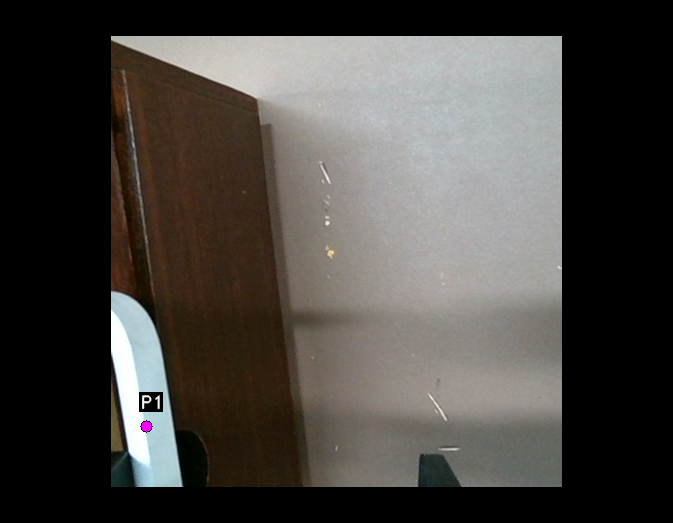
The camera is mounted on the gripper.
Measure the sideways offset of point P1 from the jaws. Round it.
4 cm left.

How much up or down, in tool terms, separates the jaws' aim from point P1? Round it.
2 cm up.

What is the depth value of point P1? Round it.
14 cm.

